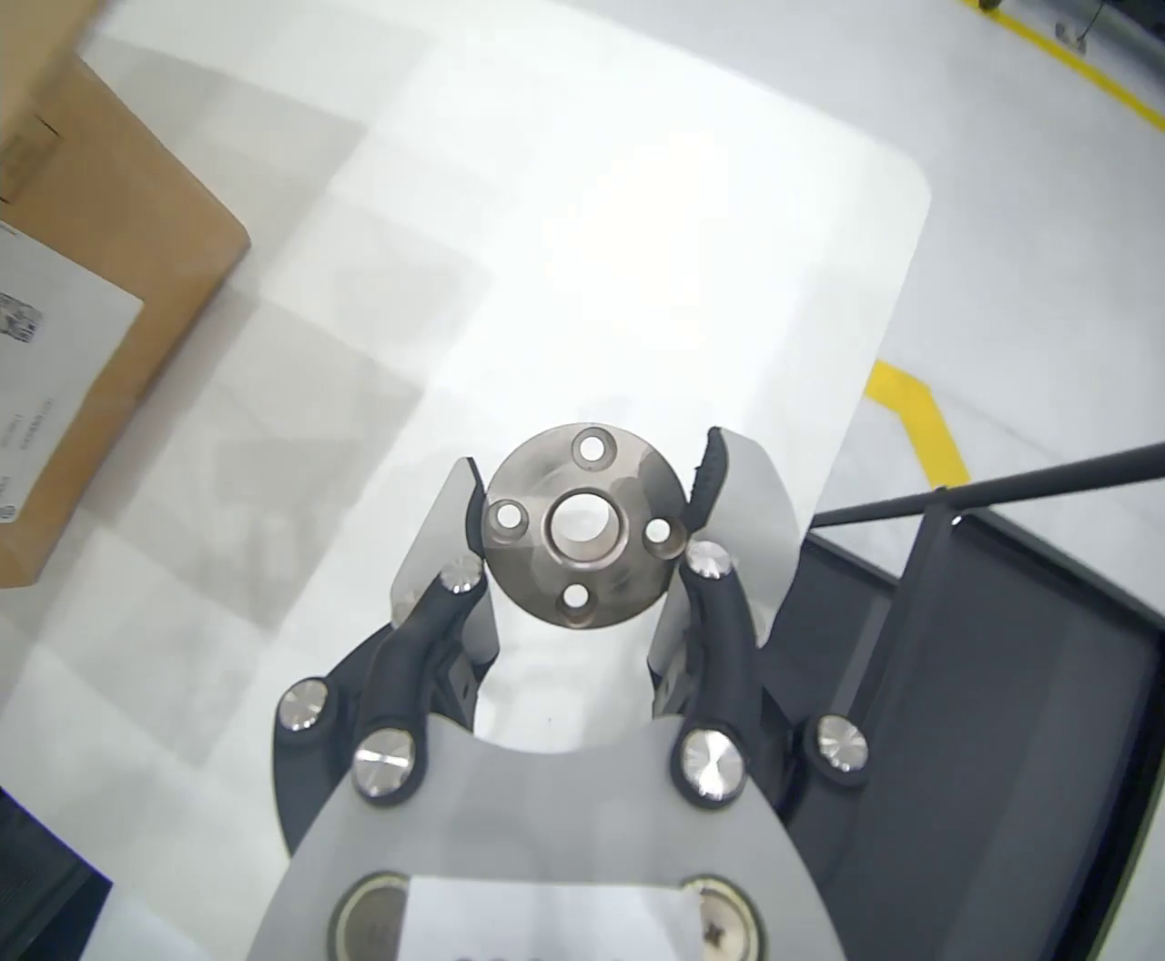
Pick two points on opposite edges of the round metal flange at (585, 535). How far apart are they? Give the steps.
True span ≈ 5.2 cm
Edges: (585, 423), (585, 627)
Span in the image = 627 - 423 = 204 px
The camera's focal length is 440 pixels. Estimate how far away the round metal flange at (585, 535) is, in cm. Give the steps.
Depth = focal length × true span / span in the image = 440 × 5.2 / 204 = 11.2 cm
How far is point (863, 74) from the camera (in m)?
1.06
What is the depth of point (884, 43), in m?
1.08
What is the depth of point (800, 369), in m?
0.24
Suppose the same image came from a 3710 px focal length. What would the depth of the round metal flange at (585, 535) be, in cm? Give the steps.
Depth = focal length × true span / span in the image = 3710 × 5.2 / 204 = 94.6 cm
